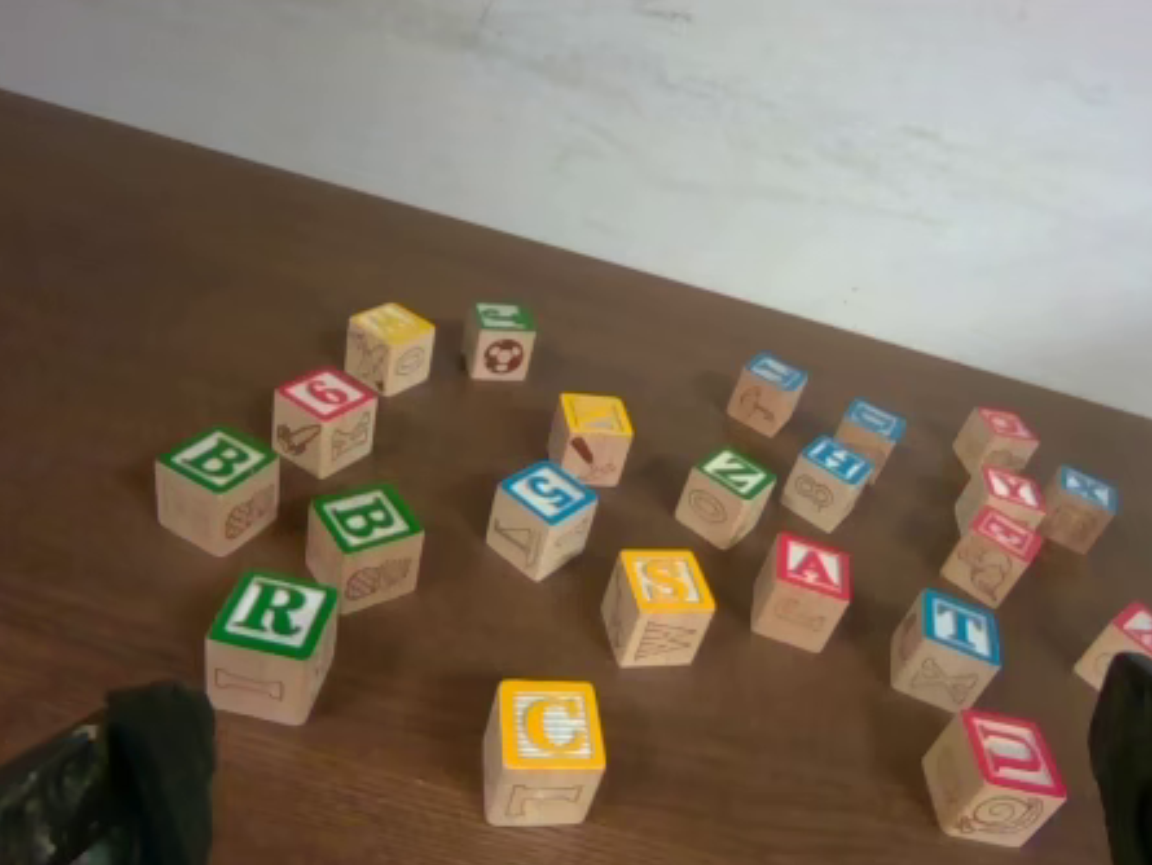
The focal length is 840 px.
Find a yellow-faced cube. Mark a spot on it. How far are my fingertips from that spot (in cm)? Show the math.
Where the fingertips would meet: pixel (619, 721), depth ≈ 9.5 cm
Yellow-faced cube: pixel (542, 736), depth ≈ 24.0 cm
Forward = object depth - fingertip depth = 24.0 - 9.5 = 14.5 cm
Right of the fingertips ≈ -2.3 cm
Down from the fingertips ≈ 5.6 cm
Distance = sqrt(forward^2 + right^2 + down^2) = sqrt(14.5^2 + (-2.3)^2 + 5.6^2) = 15.7 cm
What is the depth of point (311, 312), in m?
0.454
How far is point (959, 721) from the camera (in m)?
0.290
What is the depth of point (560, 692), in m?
0.254
